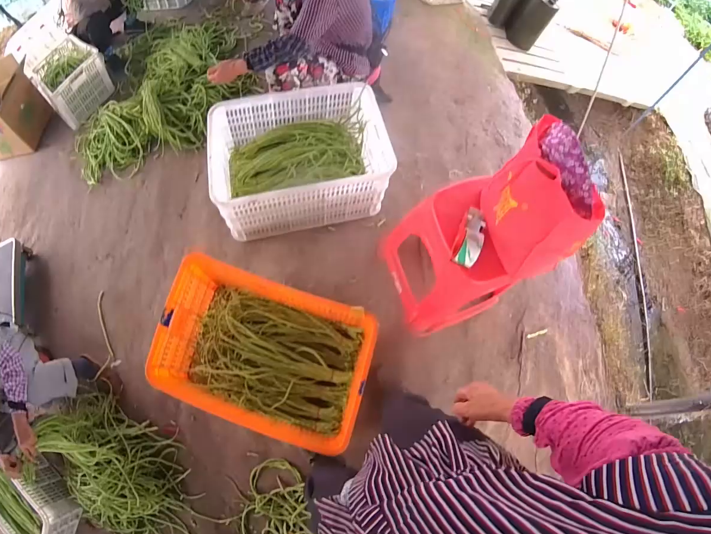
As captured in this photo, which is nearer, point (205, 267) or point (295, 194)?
point (205, 267)

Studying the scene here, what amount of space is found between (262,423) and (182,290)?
447 millimetres

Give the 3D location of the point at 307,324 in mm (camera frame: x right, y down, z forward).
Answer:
(-154, 183, 1146)

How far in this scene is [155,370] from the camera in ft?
3.122

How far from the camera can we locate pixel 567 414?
378mm

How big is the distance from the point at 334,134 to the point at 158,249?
86.1 centimetres

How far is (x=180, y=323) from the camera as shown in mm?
1041

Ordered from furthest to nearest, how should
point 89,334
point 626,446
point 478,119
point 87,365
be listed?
point 478,119, point 89,334, point 87,365, point 626,446

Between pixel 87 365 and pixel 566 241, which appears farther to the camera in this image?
pixel 87 365

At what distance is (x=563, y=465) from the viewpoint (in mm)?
367

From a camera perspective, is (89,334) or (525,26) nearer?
(89,334)

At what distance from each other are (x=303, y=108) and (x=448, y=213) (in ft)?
2.436

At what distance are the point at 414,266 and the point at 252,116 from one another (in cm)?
84.3

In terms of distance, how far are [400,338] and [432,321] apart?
0.518 ft

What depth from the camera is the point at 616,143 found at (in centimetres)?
227.0

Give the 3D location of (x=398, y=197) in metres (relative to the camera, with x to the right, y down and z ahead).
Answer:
(0.168, -0.273, 1.426)

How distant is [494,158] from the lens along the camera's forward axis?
1571 millimetres

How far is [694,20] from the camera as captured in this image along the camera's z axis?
2.220 metres

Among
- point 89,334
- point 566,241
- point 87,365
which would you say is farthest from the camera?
point 89,334

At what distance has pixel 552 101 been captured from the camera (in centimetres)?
242.4

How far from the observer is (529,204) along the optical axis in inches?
28.40

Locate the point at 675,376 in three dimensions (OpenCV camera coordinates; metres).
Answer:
(2.366, 0.946, 1.906)

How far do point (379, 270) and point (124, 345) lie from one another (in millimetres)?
1057
